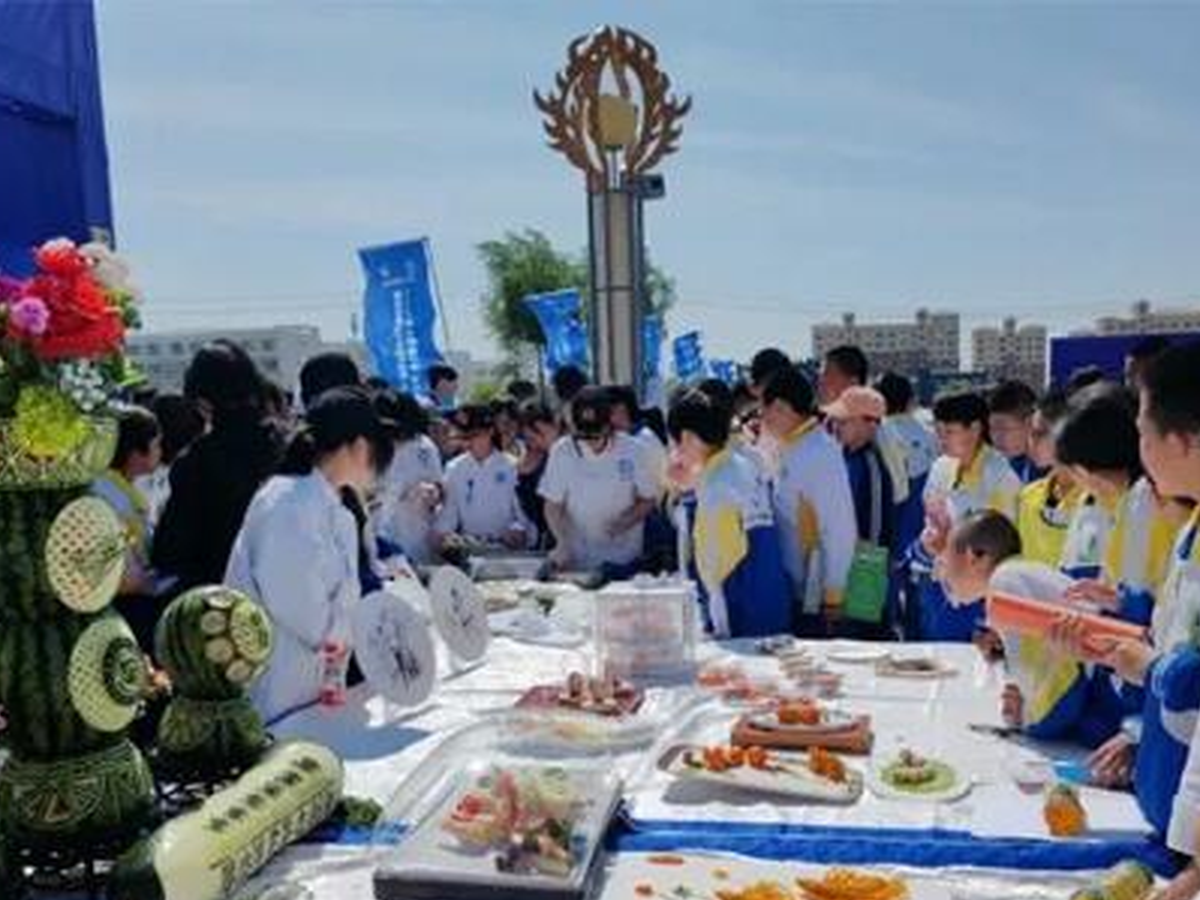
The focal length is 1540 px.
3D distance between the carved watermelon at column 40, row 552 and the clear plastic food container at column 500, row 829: 0.8 metres
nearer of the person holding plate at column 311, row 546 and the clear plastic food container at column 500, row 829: The clear plastic food container
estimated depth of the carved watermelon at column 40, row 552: 2.2 metres
